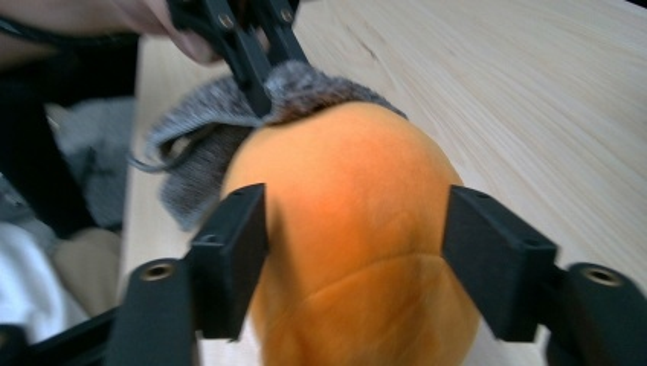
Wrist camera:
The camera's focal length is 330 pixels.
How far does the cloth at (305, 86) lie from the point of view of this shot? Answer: In this image, the depth of the cloth at (305, 86) is roughly 0.147 m.
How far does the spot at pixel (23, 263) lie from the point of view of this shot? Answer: In this image, the depth of the spot at pixel (23, 263) is roughly 0.294 m.
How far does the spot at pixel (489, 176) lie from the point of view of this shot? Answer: In this image, the depth of the spot at pixel (489, 176) is roughly 0.250 m.
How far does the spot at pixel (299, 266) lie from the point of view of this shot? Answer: In this image, the depth of the spot at pixel (299, 266) is roughly 0.102 m.
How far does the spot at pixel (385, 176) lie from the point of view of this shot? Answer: In this image, the depth of the spot at pixel (385, 176) is roughly 0.128 m.
